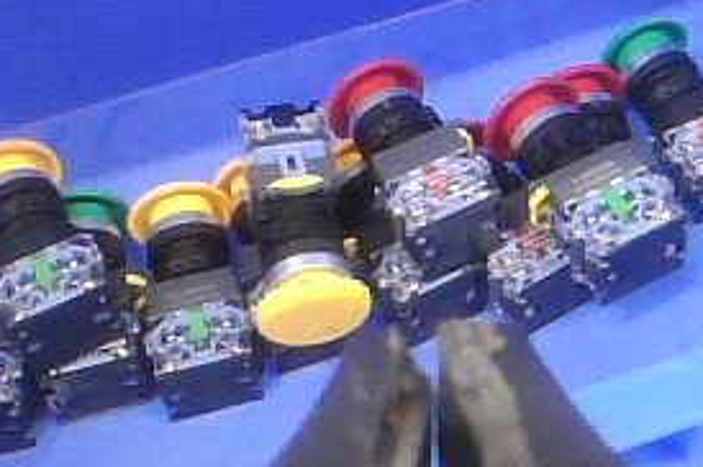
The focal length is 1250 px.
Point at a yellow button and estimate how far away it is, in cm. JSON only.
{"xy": [319, 301], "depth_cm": 39.8}
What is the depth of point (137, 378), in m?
0.423
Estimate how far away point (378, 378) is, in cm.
10.1
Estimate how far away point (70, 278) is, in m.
0.402
